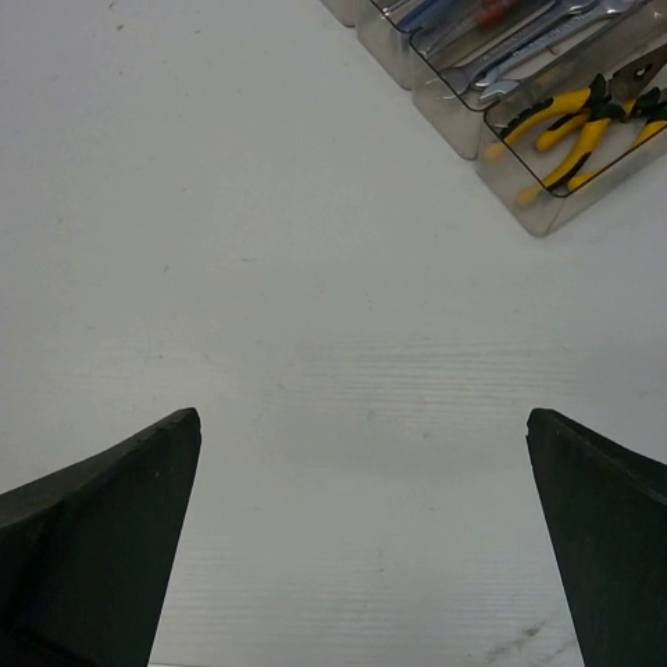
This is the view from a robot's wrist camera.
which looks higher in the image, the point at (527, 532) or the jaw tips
The jaw tips
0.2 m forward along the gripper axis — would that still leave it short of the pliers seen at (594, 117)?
Yes
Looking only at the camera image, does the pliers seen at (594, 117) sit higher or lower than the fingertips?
Higher
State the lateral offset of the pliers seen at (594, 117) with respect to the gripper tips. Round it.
0.17 m right
